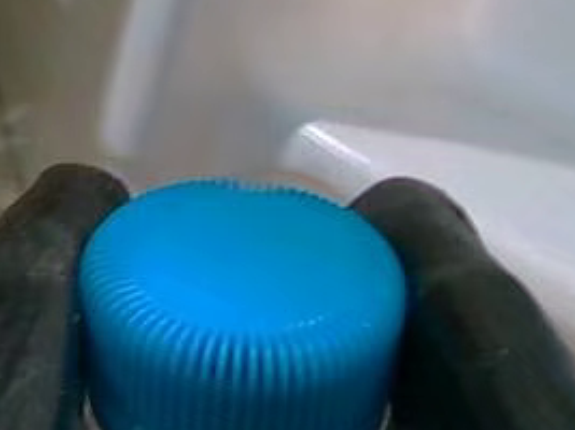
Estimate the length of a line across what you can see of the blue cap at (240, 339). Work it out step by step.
Actual size ≈ 2.6 cm
Edges: (88, 323), (394, 357)
Size in pixels = √((394 - 88)² + (357 - 323)²) = 308 px
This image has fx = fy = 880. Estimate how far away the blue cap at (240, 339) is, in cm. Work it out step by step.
Depth = focal length · actual size / size in pixels = 880 · 2.6 / 308 = 7.4 cm
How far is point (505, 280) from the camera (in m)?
0.08
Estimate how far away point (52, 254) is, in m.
0.08
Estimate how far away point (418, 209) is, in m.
0.09
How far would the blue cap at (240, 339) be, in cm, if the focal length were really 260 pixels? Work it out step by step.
Depth = focal length · actual size / size in pixels = 260 · 2.6 / 308 = 2.2 cm
